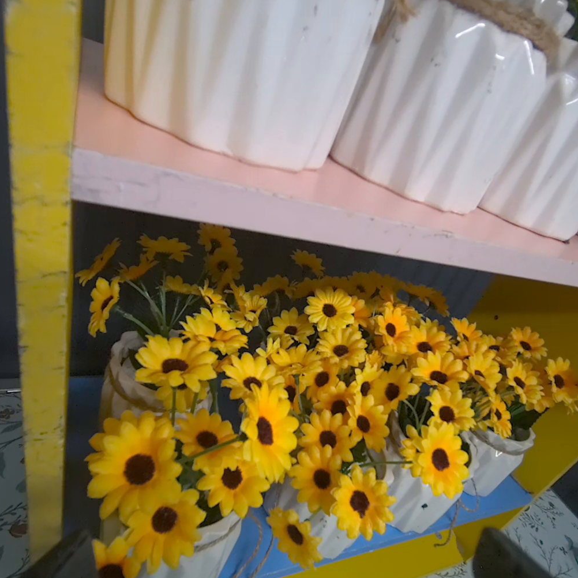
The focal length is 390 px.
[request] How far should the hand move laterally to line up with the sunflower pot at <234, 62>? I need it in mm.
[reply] Approximately 14 mm to the left.
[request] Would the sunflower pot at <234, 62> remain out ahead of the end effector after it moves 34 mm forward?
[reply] Yes.
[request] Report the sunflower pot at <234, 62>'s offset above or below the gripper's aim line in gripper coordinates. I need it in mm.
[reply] The gripper should go 101 mm up.
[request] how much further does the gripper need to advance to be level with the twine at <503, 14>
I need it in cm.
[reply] About 11.3 cm along the axis.
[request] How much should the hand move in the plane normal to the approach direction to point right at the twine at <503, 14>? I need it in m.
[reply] Move the gripper 0.081 m to the right and 0.120 m up.
